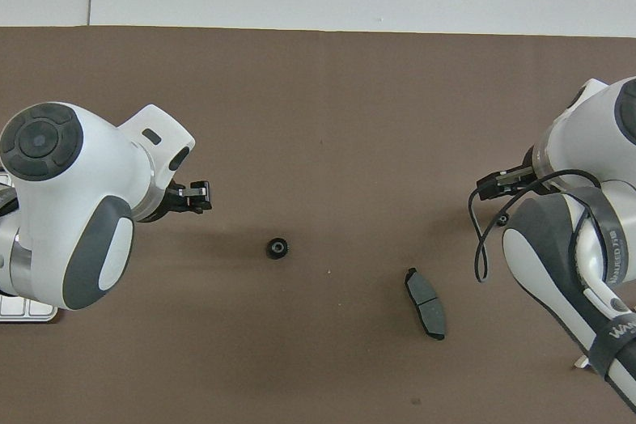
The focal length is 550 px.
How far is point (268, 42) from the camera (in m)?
0.927
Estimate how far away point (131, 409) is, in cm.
84.7
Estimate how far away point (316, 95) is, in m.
0.920
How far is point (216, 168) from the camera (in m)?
0.894
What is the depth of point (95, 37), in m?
0.924
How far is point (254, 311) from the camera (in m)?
0.862
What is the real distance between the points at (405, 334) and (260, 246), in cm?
26.6
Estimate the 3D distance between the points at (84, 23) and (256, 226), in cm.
45.0
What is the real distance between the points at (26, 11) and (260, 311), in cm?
64.4
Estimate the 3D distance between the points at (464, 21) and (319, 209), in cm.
40.9
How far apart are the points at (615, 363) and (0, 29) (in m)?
1.023
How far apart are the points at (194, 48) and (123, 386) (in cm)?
55.7
